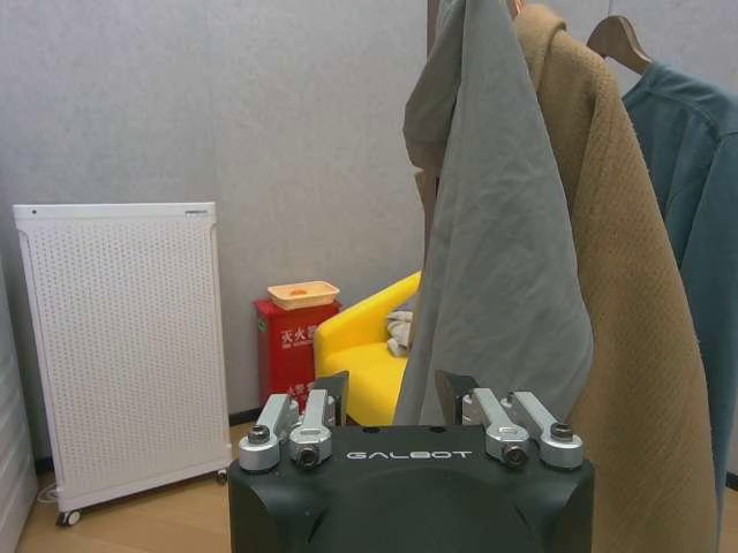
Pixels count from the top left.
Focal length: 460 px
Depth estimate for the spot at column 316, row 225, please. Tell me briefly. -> Depth: 2.17 meters.
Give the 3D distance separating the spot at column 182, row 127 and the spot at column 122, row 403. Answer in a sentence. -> I get 1.08 meters.
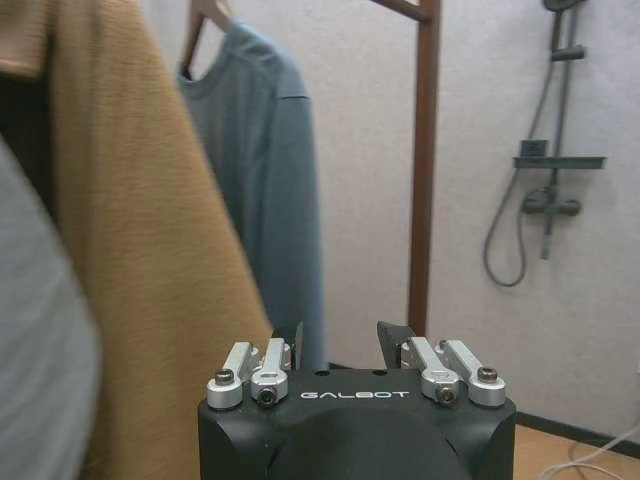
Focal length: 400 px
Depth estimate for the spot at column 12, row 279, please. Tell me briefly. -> Depth: 0.23 meters.
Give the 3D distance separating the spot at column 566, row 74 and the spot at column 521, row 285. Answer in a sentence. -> I get 0.80 meters.
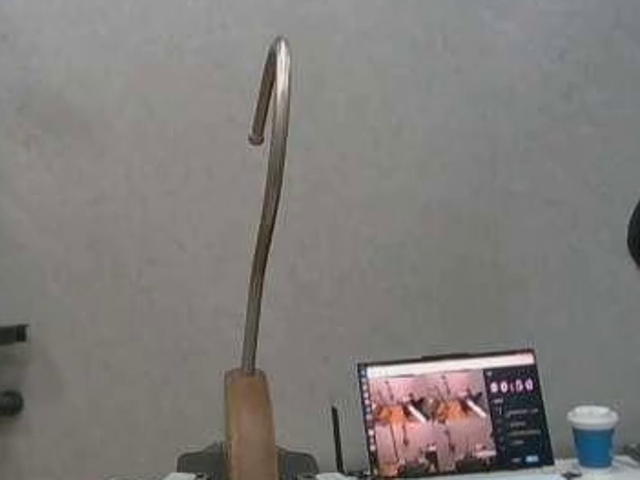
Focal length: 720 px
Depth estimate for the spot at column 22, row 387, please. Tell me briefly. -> Depth: 1.55 meters.
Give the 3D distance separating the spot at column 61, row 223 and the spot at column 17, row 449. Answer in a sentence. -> I get 0.54 meters.
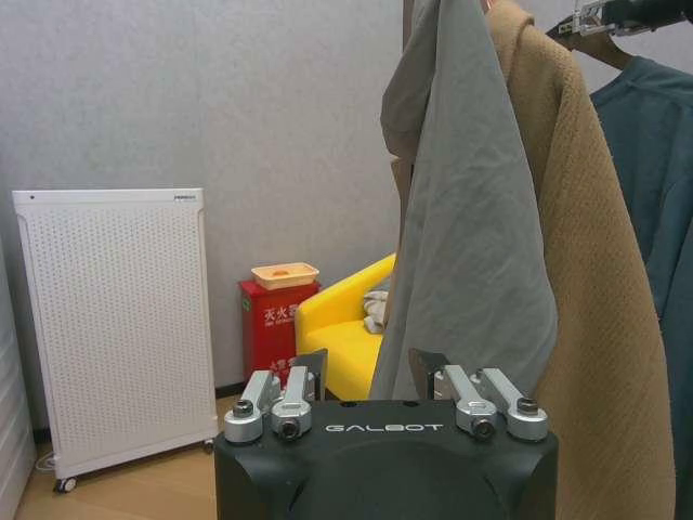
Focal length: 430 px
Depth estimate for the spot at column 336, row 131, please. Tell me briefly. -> Depth: 2.20 meters.
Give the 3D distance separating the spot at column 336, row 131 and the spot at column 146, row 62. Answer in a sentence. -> I get 0.91 meters.
